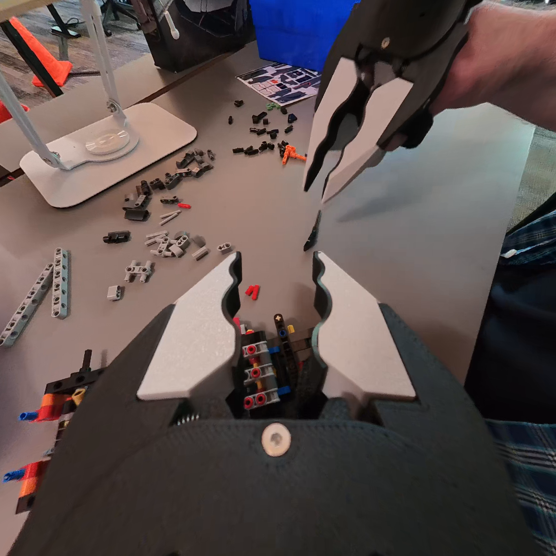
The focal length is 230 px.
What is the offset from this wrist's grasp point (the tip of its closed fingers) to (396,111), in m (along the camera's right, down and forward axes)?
(0.085, -0.105, 0.017)

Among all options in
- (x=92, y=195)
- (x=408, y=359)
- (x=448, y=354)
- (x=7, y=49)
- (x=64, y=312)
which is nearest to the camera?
(x=408, y=359)

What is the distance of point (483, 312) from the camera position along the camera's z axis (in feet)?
0.691

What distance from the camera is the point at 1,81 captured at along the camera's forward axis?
226mm

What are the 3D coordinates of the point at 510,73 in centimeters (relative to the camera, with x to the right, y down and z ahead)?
(17.8, -15.7, 17.9)

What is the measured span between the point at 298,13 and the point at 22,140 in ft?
1.657

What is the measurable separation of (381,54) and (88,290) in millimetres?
329

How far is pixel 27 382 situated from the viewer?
19.6 centimetres

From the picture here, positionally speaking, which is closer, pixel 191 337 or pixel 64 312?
pixel 191 337

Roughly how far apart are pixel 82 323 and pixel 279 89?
0.479 metres

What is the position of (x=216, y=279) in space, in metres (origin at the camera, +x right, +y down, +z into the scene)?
(-0.028, 0.000, 0.106)

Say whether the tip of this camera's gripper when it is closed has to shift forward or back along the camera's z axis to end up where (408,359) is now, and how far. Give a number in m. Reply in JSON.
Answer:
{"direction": "back", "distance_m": 0.081}

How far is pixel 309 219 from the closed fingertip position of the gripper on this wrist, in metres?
0.138

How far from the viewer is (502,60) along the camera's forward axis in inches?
6.76

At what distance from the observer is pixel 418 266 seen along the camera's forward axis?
236 mm

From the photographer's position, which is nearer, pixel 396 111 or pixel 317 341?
pixel 317 341

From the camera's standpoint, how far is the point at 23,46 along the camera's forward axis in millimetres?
1235

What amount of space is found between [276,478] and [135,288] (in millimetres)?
242

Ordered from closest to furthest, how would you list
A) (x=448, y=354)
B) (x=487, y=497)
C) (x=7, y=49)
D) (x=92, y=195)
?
(x=487, y=497) < (x=448, y=354) < (x=92, y=195) < (x=7, y=49)

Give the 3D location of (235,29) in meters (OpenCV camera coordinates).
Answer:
(-0.093, -0.541, 0.507)

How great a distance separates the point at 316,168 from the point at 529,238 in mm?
236

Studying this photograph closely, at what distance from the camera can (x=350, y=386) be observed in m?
0.064

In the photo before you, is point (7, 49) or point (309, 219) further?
point (7, 49)

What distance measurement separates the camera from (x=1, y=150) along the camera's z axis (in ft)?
1.202

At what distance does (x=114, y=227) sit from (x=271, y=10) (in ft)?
1.563

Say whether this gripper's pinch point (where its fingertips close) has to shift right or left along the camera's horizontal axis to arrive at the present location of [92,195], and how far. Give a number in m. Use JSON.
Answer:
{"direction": "left", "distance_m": 0.240}

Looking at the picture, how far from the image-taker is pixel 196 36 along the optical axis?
1.531ft
